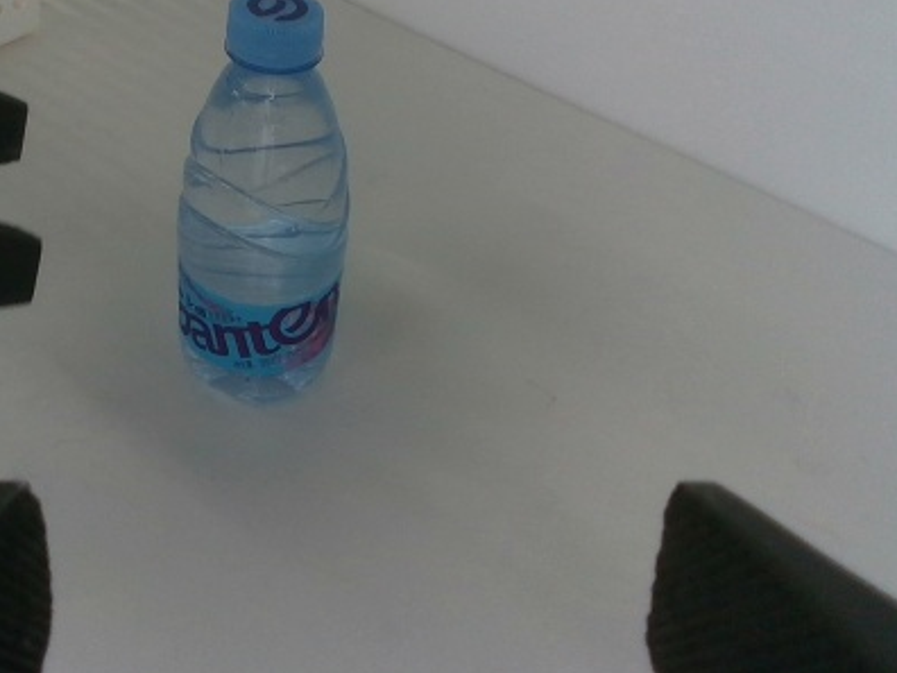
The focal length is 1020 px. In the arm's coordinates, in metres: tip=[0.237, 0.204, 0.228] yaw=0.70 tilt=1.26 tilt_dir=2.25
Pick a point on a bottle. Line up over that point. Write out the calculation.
Bottle: at (266, 171)
Going straight down, the gripper lands: below the image
Offset right in the image ≈ -0.013 m
Offset up in the image ≈ 0.215 m
Image right, in the arm's axes = (cos(yaw), sin(yaw)) = (cos(0.70), sin(0.70)) = (0.765, 0.644)
Image up, in the arm's axes = (-sin(yaw), cos(yaw)) = (-0.644, 0.765)
Move = offset right · image right + offset up · image up = -0.013 · (0.765, 0.644) + 0.215 · (-0.644, 0.765) = (-0.148, 0.156) m
New position = tip + move = (0.237, 0.204) + (-0.148, 0.156) = (0.089, 0.360) m
Distance to move = √((-0.148)² + 0.156²) = 0.215 m
Already lined up (within 0.02 m)? 0.215 ≥ 0.02, so no
